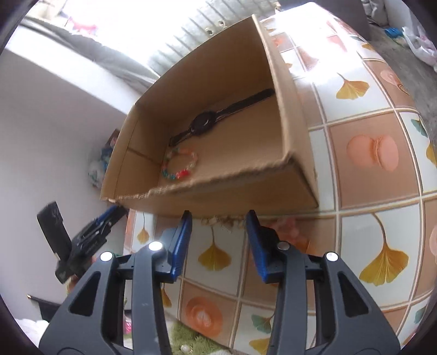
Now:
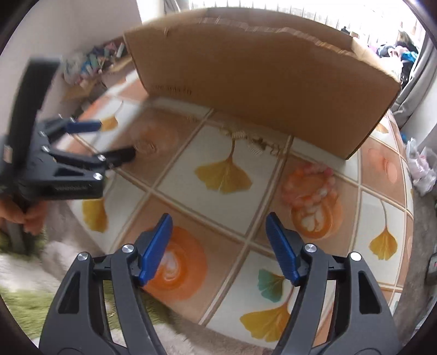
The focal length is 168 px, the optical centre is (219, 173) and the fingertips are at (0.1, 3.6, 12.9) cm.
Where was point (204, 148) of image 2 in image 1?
[197, 240]
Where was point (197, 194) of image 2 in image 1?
[204, 275]
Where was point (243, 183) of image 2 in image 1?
[226, 260]
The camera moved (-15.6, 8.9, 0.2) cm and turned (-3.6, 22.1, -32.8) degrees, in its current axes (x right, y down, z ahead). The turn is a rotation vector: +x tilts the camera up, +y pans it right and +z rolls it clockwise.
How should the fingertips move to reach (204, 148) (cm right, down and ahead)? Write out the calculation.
Same point in image 1: (197, 240)
Lens distortion: too large to triangulate
Depth ≈ 16.8 cm
Right of the camera = (x - centre x) · depth / focal length = (204 - 219) · 16.8 / 168 = -1.5 cm
Down from the camera = (y - centre y) · depth / focal length = (148 - 173) · 16.8 / 168 = -2.5 cm
Offset = (right, down, depth) - fingertips = (-1.5, -2.5, 16.8) - (0.1, 3.6, 12.9) = (-1.6, -6.1, 3.9) cm
Would closing now pinch that exact spot? no
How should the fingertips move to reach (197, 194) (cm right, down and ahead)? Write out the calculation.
Same point in image 1: (204, 275)
Lens distortion: too large to triangulate
Depth ≈ 14.4 cm
Right of the camera = (x - centre x) · depth / focal length = (197 - 219) · 14.4 / 168 = -1.9 cm
Down from the camera = (y - centre y) · depth / focal length = (194 - 173) · 14.4 / 168 = 1.8 cm
Offset = (right, down, depth) - fingertips = (-1.9, 1.8, 14.4) - (0.1, 3.6, 12.9) = (-2.0, -1.8, 1.5) cm
Would closing now pinch that exact spot? no
